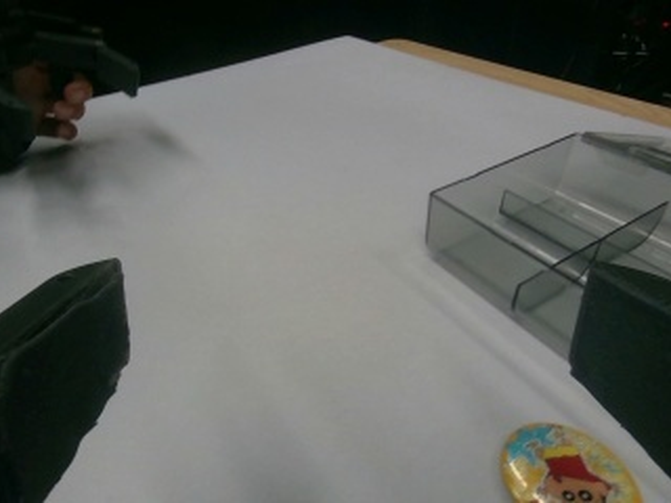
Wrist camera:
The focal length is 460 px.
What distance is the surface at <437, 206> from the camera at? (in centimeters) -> 23.9 centimeters
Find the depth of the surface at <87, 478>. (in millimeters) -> 170 millimeters
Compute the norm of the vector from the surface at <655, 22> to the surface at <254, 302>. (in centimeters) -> 166.4 centimeters
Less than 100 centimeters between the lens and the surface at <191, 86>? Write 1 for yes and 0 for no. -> 1
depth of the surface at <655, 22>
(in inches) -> 55.0 inches
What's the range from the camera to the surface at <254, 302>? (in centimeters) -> 24.5 centimeters
